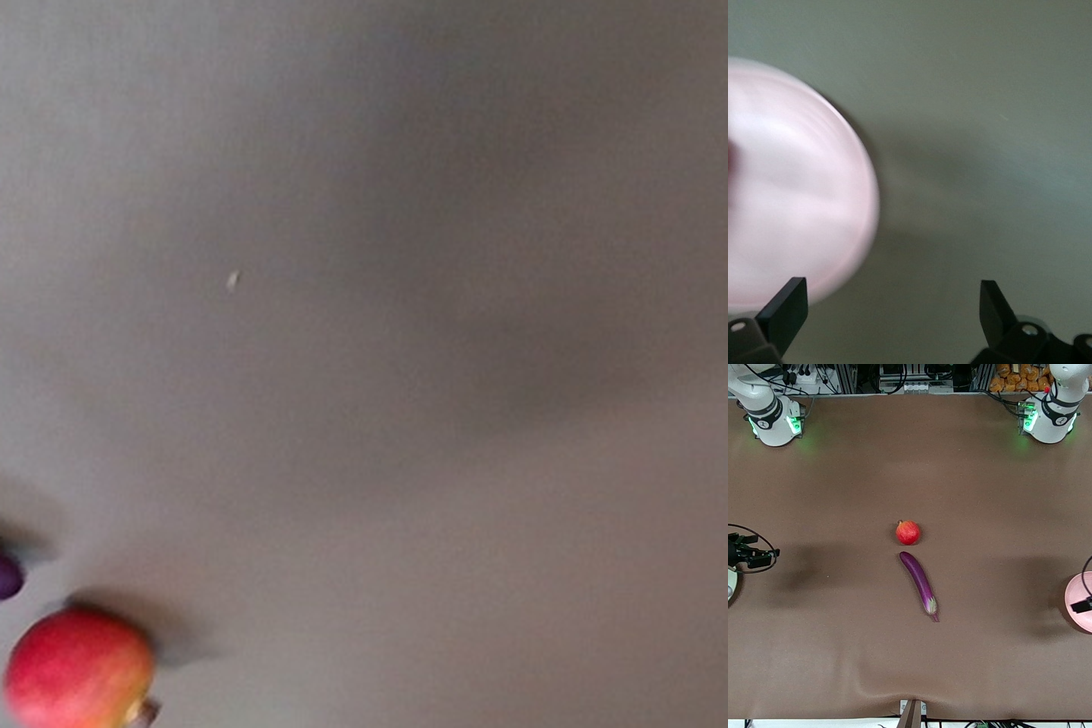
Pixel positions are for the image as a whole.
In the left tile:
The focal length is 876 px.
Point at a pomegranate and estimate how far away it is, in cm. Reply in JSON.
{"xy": [80, 674], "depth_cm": 47.9}
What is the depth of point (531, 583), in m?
0.414
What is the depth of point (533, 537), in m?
0.390
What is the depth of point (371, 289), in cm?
30.7
